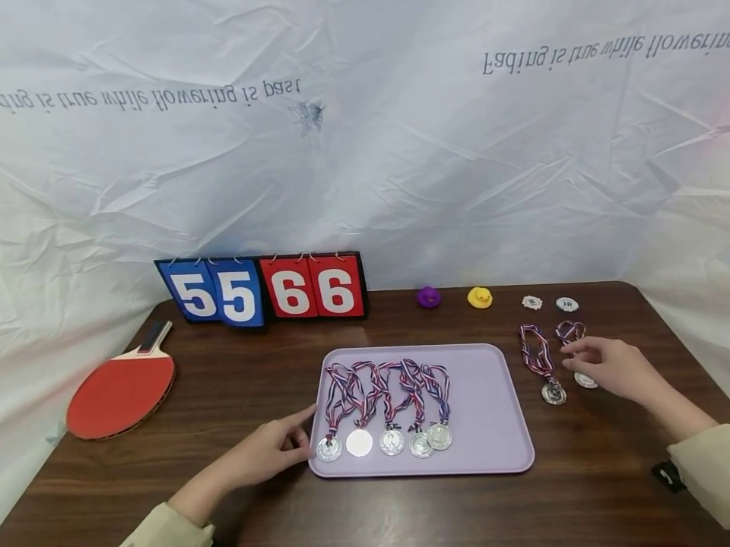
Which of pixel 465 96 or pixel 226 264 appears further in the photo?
pixel 226 264

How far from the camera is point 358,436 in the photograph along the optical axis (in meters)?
0.503

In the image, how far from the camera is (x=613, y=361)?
1.389ft

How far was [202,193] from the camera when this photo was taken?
1.796ft

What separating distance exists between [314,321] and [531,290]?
1.468 ft

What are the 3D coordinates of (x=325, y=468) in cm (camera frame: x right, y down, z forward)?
(-5.1, 28.9, 47.7)

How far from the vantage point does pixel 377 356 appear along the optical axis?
597 millimetres

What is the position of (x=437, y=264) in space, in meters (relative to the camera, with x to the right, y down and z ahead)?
(0.139, -0.019, 0.665)

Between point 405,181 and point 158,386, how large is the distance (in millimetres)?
535

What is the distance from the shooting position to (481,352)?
1.896 ft

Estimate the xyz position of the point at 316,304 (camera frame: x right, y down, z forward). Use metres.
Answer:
(-0.090, 0.064, 0.665)

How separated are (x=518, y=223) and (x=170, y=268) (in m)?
0.614

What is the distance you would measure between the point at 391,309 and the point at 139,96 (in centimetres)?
53.1

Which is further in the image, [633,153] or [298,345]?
[298,345]

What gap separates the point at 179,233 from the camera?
1.979 feet

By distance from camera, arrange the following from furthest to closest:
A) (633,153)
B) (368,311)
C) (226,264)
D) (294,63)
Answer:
1. (368,311)
2. (226,264)
3. (633,153)
4. (294,63)

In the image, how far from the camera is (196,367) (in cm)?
63.5

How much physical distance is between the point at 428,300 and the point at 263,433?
378mm

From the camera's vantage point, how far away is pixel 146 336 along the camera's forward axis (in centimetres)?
69.2

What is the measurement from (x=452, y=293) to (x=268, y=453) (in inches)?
18.12

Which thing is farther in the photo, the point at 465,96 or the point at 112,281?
the point at 112,281

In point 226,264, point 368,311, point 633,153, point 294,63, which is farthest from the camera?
point 368,311

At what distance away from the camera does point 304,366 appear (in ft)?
2.031
